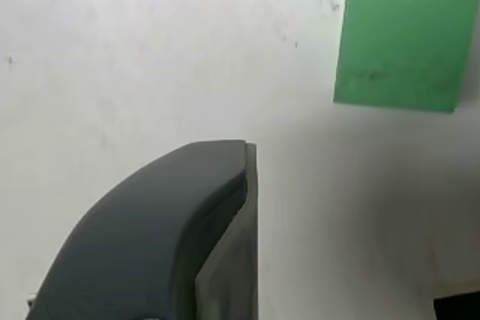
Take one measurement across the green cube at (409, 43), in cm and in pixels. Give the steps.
Real size ≈ 4.0 cm
Opposite edges: (341, 38), (468, 49)
Size in pixels = sqrt((468 - 341)^2 + (49 - 38)^2) = 127 px
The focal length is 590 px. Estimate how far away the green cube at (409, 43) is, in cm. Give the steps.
Distance from the camera = focal length * real size / size in pixels = 590 * 4.0 / 127 = 18.6 cm
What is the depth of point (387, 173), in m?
0.245
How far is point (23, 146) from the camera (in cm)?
26.7
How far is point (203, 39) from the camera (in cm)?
23.7
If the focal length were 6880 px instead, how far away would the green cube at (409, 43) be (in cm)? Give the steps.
Distance from the camera = focal length * real size / size in pixels = 6880 * 4.0 / 127 = 216.7 cm
